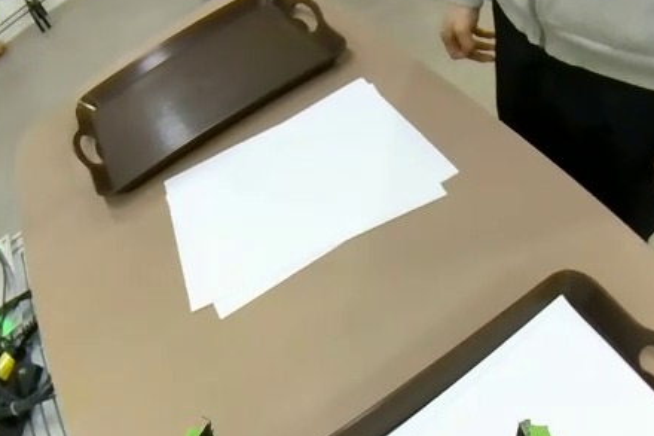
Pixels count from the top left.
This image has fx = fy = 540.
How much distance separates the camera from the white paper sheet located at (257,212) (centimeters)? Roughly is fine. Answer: Approx. 60 centimeters.
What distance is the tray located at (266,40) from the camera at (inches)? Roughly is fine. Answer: Approx. 30 inches.
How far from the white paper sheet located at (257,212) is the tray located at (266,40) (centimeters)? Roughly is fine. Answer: Approx. 33 centimeters.
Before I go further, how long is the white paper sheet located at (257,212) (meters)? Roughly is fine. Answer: Approx. 0.31 meters.
